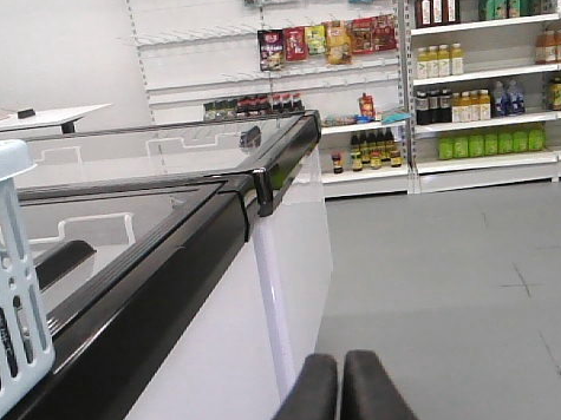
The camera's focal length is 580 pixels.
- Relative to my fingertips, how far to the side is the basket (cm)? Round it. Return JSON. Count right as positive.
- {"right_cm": -20}
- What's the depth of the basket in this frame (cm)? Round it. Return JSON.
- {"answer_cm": 36}
